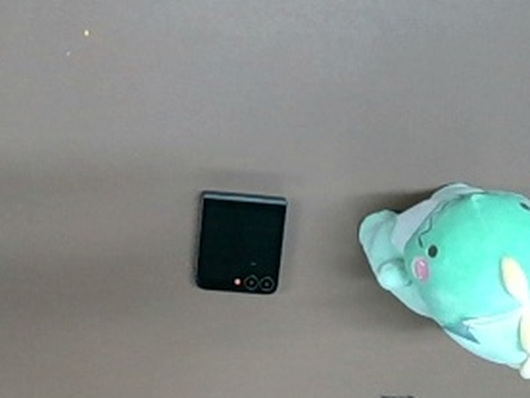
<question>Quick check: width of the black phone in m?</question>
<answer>0.068 meters</answer>
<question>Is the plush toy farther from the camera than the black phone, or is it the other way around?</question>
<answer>The black phone</answer>
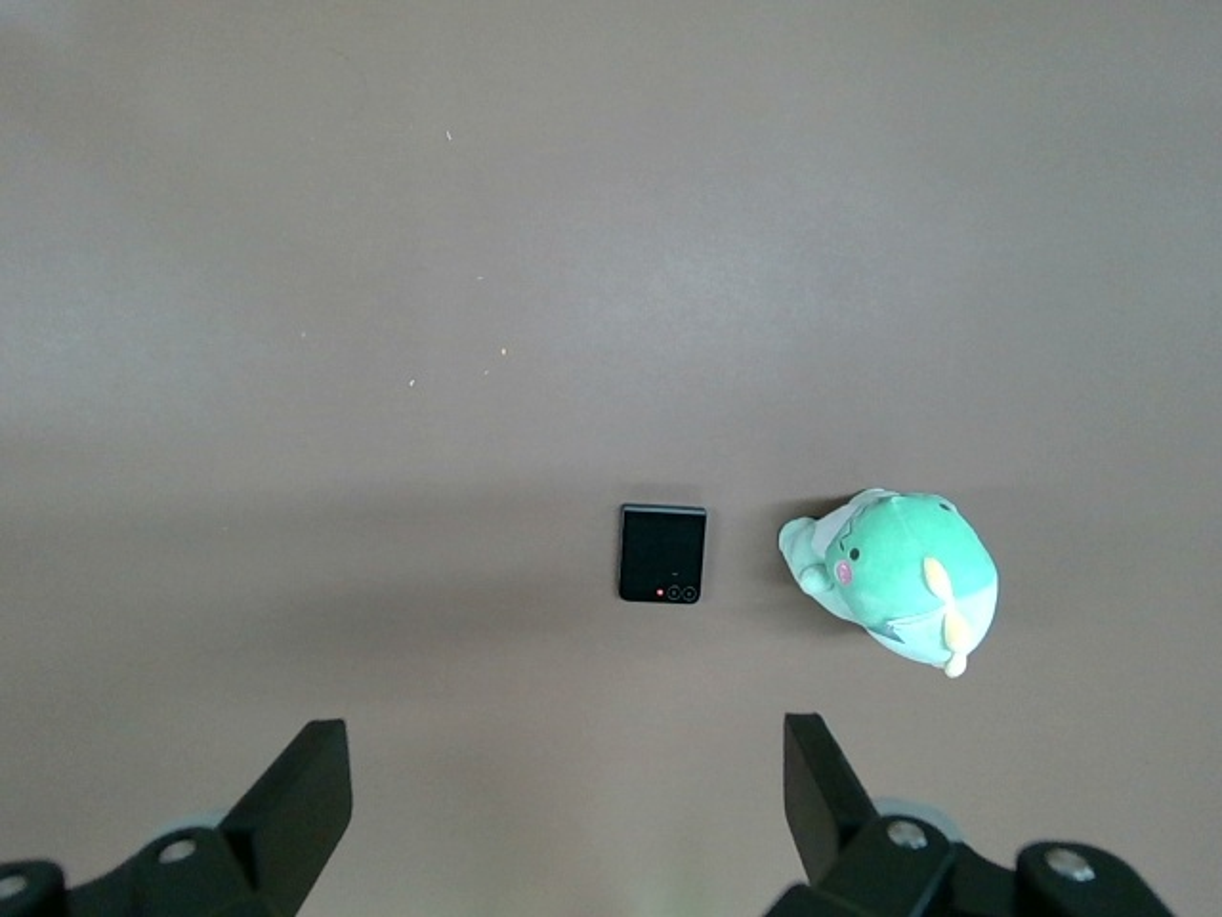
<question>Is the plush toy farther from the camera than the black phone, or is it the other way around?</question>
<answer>The black phone</answer>
